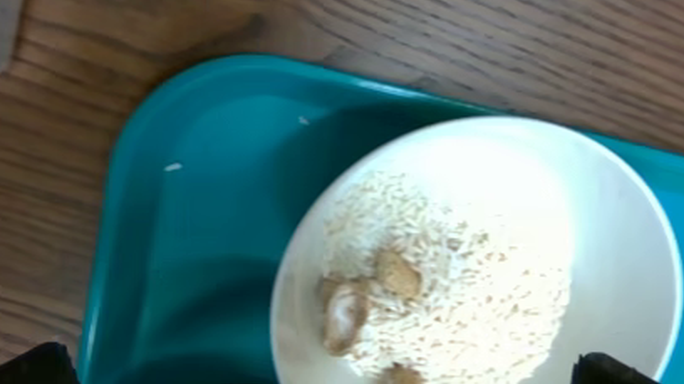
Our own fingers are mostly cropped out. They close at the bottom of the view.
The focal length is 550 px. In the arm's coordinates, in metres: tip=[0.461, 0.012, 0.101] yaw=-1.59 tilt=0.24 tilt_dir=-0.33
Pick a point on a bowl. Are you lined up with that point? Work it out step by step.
Bowl: pixel (522, 165)
Going straight down, the gripper lands at: (304, 237)
Offset right in the image ≈ 0.074 m
Offset up in the image ≈ 0.019 m
Image right, in the arm's axes = (cos(yaw), sin(yaw)) = (cos(-1.59), sin(-1.59)) = (-0.019, -1.000)
Image up, in the arm's axes = (-sin(yaw), cos(yaw)) = (1.000, -0.019)
Move = offset right · image right + offset up · image up = 0.074 · (-0.019, -1.000) + 0.019 · (1.000, -0.019) = (0.018, -0.074) m
New position = tip + move = (0.461, 0.012) + (0.018, -0.074) = (0.479, -0.062) m
Distance to move = √(0.018² + (-0.074)²) = 0.076 m
Lined up (within 0.02 m)? 0.076 ≥ 0.02, so no
